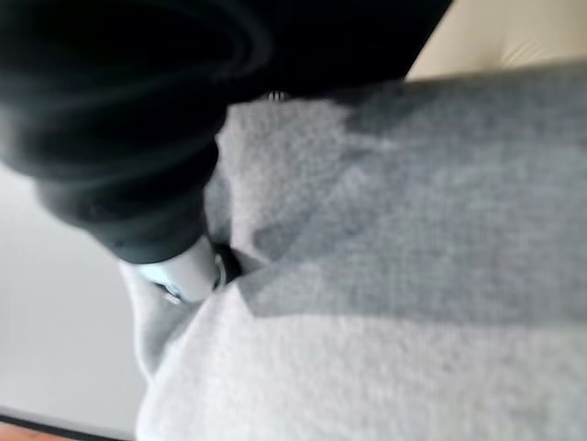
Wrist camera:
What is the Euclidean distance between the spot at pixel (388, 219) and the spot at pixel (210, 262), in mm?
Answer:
Somewhere around 56mm.
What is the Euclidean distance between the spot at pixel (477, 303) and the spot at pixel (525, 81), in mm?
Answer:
Somewhere around 50mm.
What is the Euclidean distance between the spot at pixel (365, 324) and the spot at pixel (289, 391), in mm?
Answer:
Somewhere around 29mm.
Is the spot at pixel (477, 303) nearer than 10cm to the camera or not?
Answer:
yes
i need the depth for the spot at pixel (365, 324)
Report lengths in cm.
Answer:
The spot at pixel (365, 324) sits about 7.7cm away.
